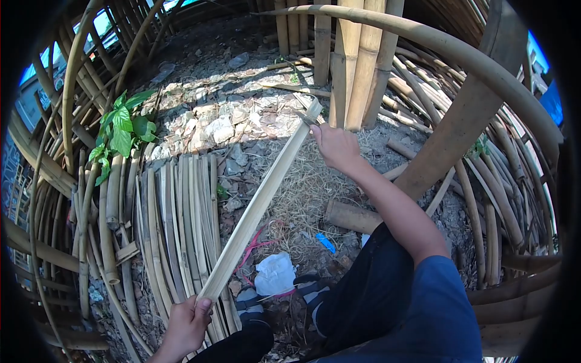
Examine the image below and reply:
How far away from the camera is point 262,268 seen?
1.972ft

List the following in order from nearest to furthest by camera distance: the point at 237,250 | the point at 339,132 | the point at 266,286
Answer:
1. the point at 237,250
2. the point at 339,132
3. the point at 266,286

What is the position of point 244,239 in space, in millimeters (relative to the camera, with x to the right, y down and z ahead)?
(-73, 91, 306)

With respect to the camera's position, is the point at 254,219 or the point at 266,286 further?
the point at 266,286

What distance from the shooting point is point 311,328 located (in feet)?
1.716

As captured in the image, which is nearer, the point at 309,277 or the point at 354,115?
the point at 309,277

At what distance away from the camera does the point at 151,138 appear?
2.660 ft

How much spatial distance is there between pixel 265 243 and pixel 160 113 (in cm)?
118.4

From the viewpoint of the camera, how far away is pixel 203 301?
23.6 cm

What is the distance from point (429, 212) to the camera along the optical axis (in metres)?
0.588

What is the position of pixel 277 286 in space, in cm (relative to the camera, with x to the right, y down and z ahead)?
(-3.6, 35.6, 58.9)

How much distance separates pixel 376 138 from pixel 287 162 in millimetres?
700

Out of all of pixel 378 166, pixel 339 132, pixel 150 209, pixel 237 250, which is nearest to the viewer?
pixel 237 250

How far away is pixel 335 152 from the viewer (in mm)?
377

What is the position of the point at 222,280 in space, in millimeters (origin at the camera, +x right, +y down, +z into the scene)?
(-110, 160, 274)

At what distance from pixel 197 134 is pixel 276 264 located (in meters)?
0.785

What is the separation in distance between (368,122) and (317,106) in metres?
0.559

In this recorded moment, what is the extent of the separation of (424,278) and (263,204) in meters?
0.300

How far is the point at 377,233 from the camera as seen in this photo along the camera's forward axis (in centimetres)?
39.2

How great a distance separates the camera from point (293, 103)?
1.035 metres

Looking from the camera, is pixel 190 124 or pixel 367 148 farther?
pixel 190 124

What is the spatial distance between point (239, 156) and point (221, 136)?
16.8 cm

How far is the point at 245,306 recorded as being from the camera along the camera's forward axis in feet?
1.717
